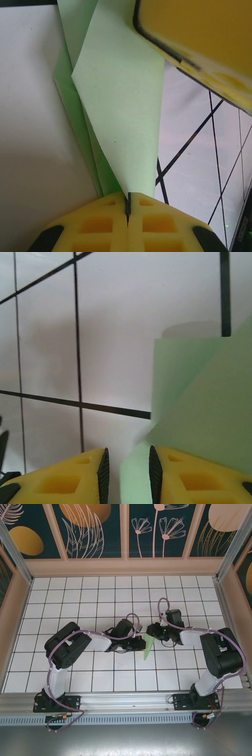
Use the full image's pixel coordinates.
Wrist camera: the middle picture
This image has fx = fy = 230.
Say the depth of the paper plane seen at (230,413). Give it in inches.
That's 3.4 inches.
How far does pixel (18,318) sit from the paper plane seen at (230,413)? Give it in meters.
Just about 0.209 meters.
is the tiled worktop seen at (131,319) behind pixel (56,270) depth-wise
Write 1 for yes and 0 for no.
0
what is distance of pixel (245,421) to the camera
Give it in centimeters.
Its depth is about 8.3 centimeters.
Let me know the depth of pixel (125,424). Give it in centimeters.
I'd say 13.3 centimeters.
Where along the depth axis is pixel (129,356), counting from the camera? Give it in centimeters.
The depth is 12.8 centimeters.
